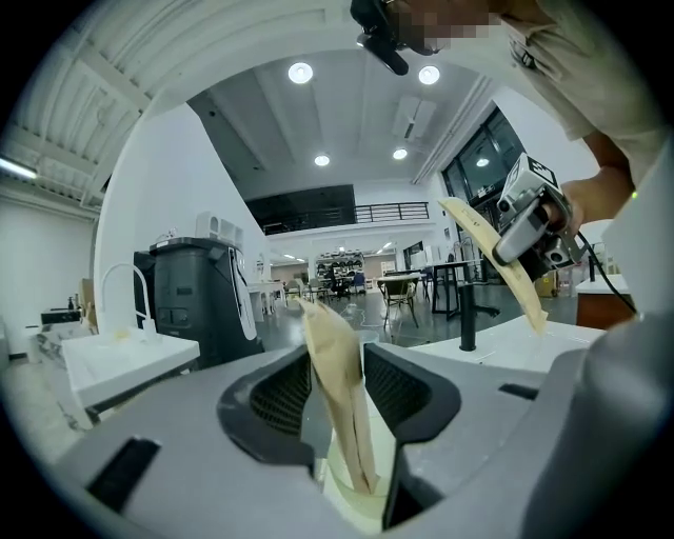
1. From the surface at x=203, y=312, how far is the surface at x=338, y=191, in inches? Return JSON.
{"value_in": 283.6}
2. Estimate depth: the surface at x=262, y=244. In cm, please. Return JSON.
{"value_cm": 423.4}
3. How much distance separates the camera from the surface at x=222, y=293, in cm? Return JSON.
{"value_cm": 95.2}
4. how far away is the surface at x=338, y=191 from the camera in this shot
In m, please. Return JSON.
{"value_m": 6.845}
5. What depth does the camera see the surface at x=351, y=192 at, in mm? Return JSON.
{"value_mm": 6864}
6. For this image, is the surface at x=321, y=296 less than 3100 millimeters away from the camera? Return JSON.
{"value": false}
